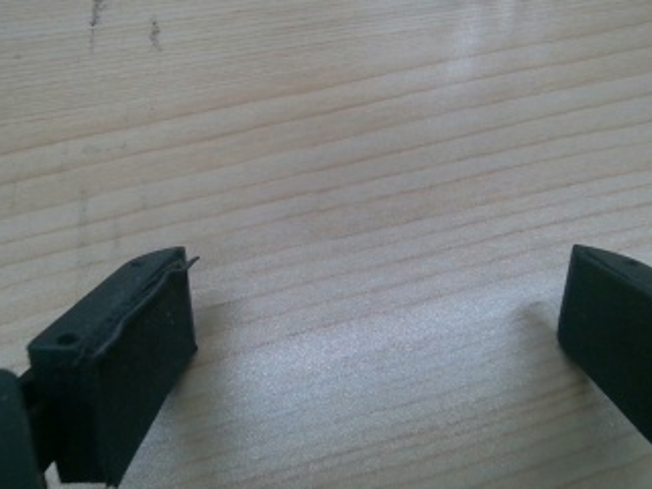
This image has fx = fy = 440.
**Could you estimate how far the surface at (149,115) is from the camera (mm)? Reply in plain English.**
From where the picture was taken, the surface at (149,115) is about 137 mm away.

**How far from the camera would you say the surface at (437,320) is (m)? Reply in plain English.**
From the lens, the surface at (437,320) is about 0.106 m away.

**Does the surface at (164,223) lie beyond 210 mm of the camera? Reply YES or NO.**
NO.

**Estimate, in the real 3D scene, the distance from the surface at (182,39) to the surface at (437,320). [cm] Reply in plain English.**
The straight-line distance between the surface at (182,39) and the surface at (437,320) is 12.6 cm.

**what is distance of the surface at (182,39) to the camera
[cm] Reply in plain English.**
The camera sees the surface at (182,39) at a depth of 15.2 cm.

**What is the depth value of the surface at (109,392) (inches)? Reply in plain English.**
The camera sees the surface at (109,392) at a depth of 2.4 in.

